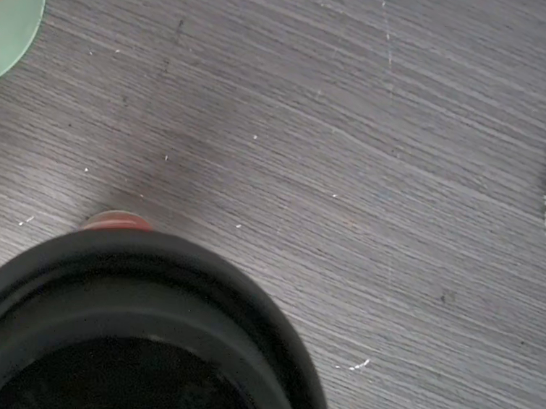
Where along the depth axis is the spot at 434,53, counting from the camera, in millimeters? Return JSON.
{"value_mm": 306}

How distant is the spot at 317,217 from the spot at 434,53, in millimeters? Return JSON.
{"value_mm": 107}

What's the camera depth reading for the spot at 148,148, in millimeters? Return JSON.
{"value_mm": 260}

Can you estimate how far the spot at 532,320 is from the spot at 403,249, in millimeters? Return JSON.
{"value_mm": 84}

